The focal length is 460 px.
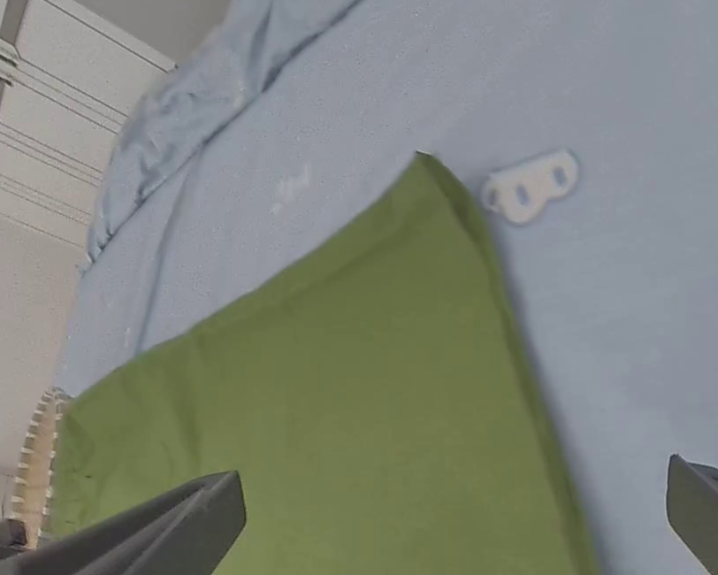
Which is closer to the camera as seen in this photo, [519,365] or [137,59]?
[519,365]

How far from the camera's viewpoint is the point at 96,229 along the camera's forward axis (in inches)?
41.79

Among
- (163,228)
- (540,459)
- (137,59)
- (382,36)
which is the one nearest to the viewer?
(540,459)

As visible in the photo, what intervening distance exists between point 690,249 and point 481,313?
8.7 cm

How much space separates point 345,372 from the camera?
23.7 cm

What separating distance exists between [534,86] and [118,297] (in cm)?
76.5

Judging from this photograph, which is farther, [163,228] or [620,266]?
[163,228]

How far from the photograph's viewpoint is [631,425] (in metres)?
0.13

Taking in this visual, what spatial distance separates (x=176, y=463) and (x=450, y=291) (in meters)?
0.26

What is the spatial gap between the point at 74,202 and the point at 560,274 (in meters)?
2.28

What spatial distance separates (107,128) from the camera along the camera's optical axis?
1.49 meters

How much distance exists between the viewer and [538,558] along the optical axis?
0.436 feet

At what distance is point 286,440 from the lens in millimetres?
250

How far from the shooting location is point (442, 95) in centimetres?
26.9

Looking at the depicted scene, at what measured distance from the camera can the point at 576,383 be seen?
152mm

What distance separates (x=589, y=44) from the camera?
191 millimetres

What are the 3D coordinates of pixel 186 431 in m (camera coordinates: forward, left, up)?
(0.332, 0.129, -0.106)

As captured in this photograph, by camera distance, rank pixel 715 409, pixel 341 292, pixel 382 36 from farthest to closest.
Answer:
pixel 382 36 → pixel 341 292 → pixel 715 409

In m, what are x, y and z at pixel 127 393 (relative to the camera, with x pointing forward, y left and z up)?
(0.397, 0.209, -0.095)

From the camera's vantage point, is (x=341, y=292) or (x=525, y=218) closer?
(x=525, y=218)

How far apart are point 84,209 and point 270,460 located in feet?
7.15

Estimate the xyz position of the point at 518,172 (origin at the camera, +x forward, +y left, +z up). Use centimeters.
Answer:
(20.3, -7.4, 5.4)

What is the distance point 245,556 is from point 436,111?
284 millimetres
